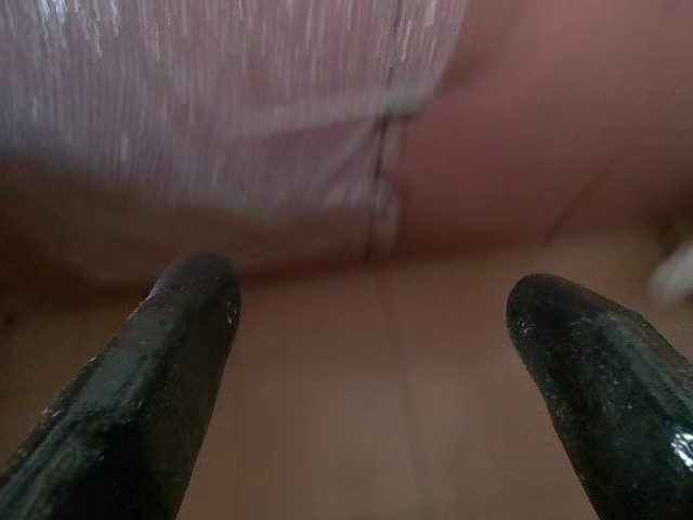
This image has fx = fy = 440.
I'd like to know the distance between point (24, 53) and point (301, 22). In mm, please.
roughly 198 mm

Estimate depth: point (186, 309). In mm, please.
I'd estimate 73 mm.

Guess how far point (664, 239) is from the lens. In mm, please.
Maybe 858 mm.

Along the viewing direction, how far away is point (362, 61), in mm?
348 mm or so.

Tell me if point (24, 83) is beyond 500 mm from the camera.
No

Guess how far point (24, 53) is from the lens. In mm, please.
I'd say 305 mm.

